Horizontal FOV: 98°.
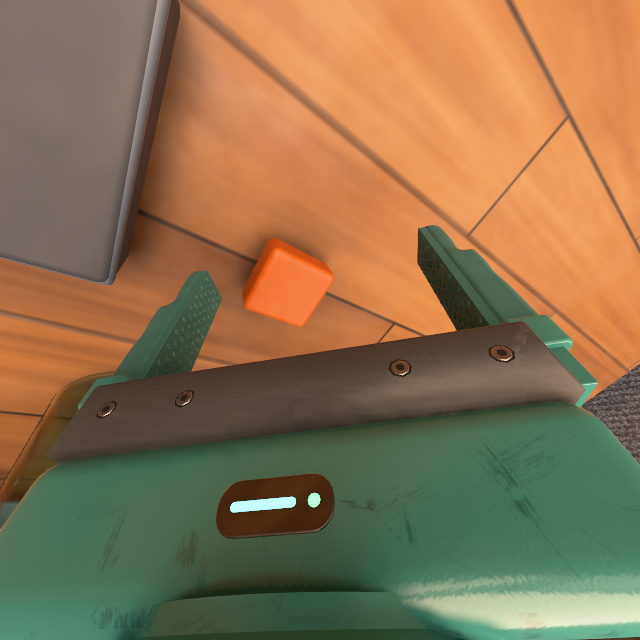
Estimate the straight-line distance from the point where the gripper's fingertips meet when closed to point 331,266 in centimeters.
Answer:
5.2

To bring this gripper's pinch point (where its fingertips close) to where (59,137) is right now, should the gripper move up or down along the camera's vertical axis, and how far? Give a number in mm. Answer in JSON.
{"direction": "up", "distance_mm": 36}

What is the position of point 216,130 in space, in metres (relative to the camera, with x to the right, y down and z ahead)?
(-0.051, -0.093, 0.137)

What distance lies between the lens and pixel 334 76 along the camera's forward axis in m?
0.14

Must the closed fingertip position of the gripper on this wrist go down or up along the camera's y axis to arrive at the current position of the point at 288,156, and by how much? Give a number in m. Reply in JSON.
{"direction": "up", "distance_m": 0.060}

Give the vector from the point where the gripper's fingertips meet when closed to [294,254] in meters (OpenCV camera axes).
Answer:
(-0.011, -0.009, 0.013)

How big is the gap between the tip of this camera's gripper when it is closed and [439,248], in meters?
0.06

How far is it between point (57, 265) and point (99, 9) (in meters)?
0.09

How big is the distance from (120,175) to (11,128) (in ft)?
0.10

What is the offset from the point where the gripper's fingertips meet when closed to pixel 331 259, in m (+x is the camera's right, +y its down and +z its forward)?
(0.012, -0.014, 0.046)

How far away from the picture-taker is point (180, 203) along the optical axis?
0.15m

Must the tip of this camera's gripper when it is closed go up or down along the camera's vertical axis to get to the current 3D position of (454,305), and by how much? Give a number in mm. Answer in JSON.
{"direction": "down", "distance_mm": 24}

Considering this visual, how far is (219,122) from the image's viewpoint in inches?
5.33

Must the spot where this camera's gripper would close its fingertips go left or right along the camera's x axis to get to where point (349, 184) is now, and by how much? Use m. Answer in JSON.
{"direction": "right", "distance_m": 0.022}

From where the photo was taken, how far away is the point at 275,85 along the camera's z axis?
133 millimetres

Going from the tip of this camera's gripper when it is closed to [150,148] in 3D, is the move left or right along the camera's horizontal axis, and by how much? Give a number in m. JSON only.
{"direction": "left", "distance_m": 0.073}

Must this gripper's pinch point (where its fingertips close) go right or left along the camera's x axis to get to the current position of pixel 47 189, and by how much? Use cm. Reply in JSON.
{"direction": "left", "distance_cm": 10.0}

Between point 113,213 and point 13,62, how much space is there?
0.05 m

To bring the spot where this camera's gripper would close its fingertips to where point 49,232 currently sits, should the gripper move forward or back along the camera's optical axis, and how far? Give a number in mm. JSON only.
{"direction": "back", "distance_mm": 36}

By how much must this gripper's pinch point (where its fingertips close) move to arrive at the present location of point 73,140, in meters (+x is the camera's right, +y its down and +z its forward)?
(-0.084, -0.036, -0.050)
